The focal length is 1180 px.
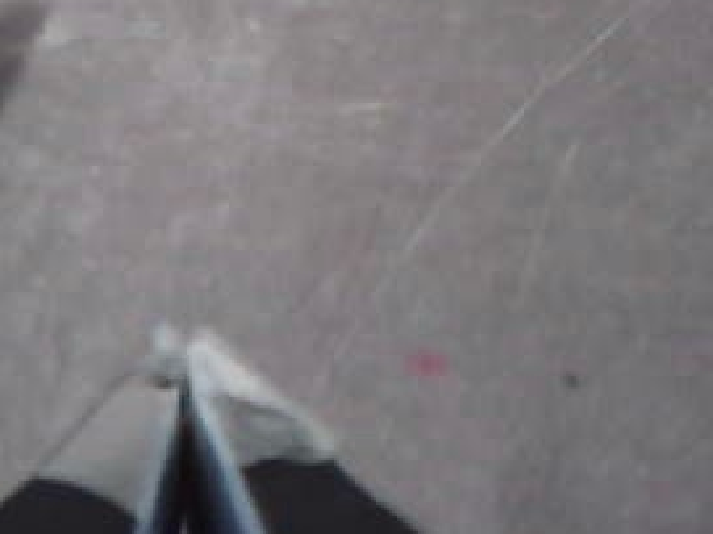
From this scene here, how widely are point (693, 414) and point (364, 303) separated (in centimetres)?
9.0

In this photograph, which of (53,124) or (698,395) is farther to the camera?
(53,124)

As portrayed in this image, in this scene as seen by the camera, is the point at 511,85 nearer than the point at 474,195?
No

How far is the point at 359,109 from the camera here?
428 mm

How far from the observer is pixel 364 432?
0.314m

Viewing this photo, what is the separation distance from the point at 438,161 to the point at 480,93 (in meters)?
0.044

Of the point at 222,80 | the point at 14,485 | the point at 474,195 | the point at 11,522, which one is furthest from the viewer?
the point at 222,80

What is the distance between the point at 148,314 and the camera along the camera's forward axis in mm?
349

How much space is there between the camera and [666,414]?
317 mm

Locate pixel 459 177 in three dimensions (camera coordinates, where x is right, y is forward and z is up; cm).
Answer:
(3.3, 39.3, 2.9)

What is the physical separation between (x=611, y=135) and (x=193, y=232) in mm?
143

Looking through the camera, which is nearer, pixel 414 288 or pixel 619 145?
pixel 414 288

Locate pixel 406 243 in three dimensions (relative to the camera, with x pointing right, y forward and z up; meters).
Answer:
(0.015, 0.370, 0.007)

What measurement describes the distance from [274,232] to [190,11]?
15.7 centimetres

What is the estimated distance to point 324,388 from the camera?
0.326 metres

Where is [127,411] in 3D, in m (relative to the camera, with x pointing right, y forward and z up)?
(-0.021, 0.110, -0.014)

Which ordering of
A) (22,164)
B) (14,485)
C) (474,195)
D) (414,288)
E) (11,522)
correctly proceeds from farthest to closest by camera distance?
(22,164) > (474,195) > (414,288) > (14,485) > (11,522)

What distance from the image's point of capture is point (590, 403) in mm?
320

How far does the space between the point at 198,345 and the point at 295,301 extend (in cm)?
3.3

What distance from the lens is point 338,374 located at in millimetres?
329

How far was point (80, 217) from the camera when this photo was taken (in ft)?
1.266

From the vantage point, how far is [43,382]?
32.8cm

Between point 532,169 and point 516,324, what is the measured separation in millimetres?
73
